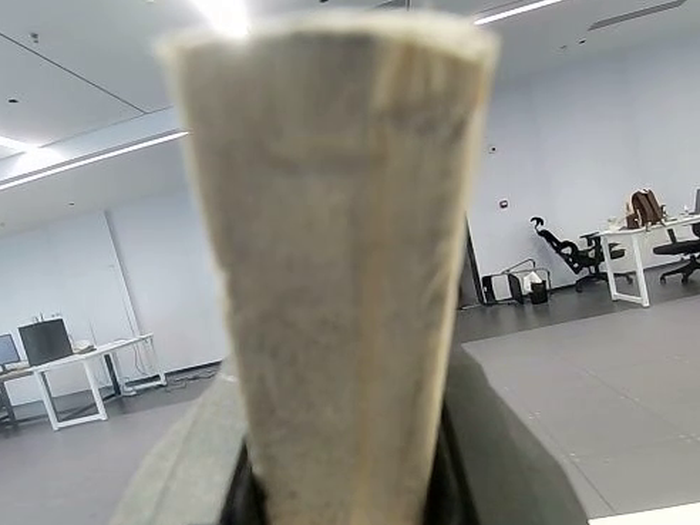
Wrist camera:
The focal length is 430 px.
Relative to the camera, the spot at (404,83) sits at a depth of 4 centimetres.
Along the camera's viewing axis, the spot at (316,43) is 4 centimetres out.
The estimated distance from the spot at (370,288) to the spot at (404,83) is 2 centimetres.
